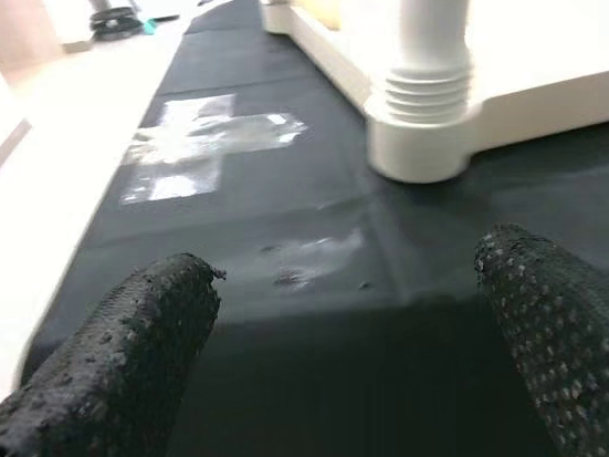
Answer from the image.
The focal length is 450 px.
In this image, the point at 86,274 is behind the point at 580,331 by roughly 14.0 cm.
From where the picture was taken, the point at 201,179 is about 25.9 cm away.
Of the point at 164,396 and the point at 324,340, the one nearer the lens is the point at 164,396.
